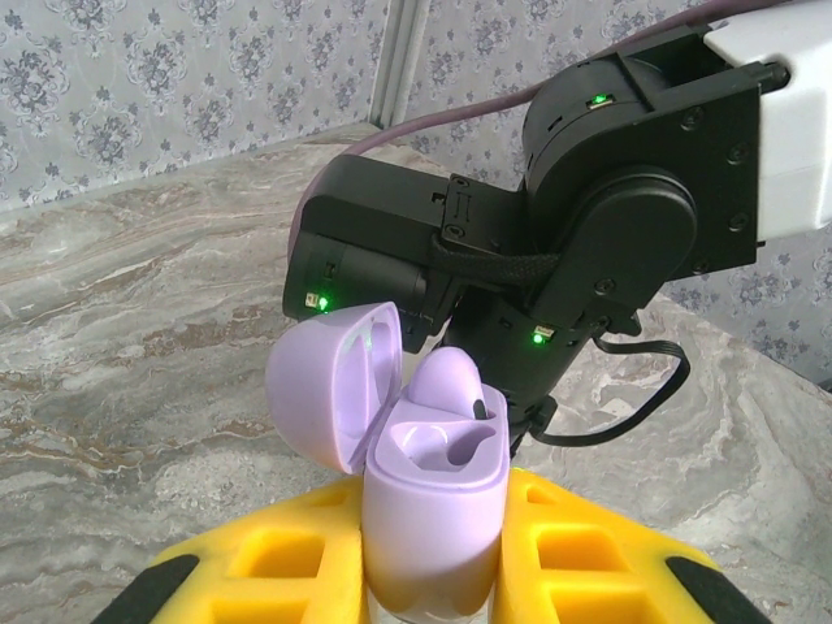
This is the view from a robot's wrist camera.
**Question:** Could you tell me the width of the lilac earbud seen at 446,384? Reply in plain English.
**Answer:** Roughly 0.4in.

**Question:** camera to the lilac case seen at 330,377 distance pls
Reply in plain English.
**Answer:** Roughly 2.6in.

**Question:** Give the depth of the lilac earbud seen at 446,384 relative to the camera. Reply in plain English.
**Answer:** It's 3.0in away.

